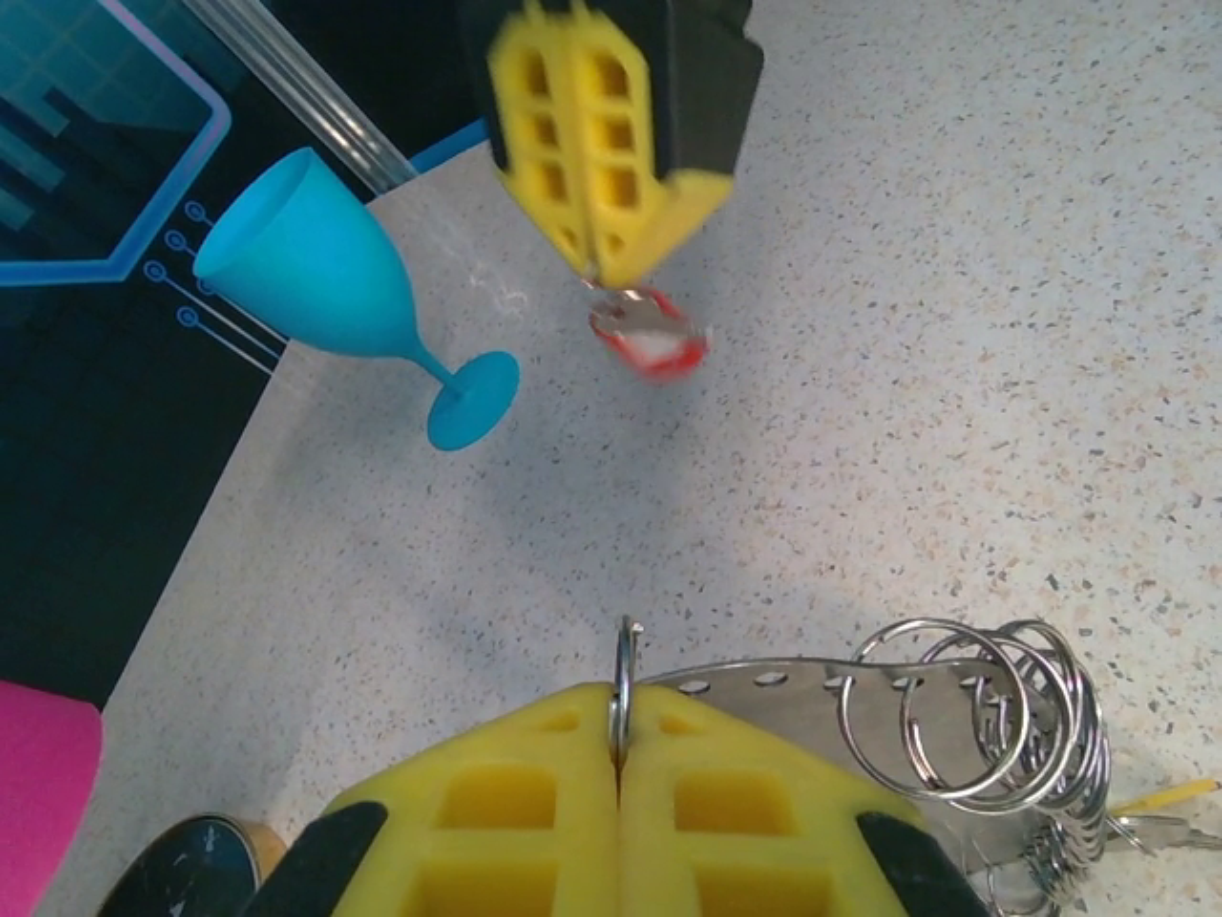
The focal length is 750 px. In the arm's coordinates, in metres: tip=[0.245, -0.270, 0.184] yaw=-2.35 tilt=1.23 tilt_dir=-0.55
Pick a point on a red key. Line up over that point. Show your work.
Red key: pixel (650, 339)
Spot straight below the gripper: (959, 913)
Gap right in the picture ≈ -0.017 m
Gap up in the picture ≈ 0.122 m
Picture right, in the arm's axes = (cos(yaw), sin(yaw)) = (cos(-2.35), sin(-2.35)) = (-0.703, -0.711)
Picture up, in the arm's axes = (-sin(yaw), cos(yaw)) = (0.711, -0.703)
Move = gap right * picture right + gap up * picture up = -0.017 * (-0.703, -0.711) + 0.122 * (0.711, -0.703) = (0.099, -0.074) m
Target = tip + move = (0.245, -0.270) + (0.099, -0.074) = (0.344, -0.344) m
Length of the move = sqrt(0.099^2 + (-0.074)^2) = 0.124 m
Lined up before moving (within 0.02 m)? 0.124 >= 0.02, so no
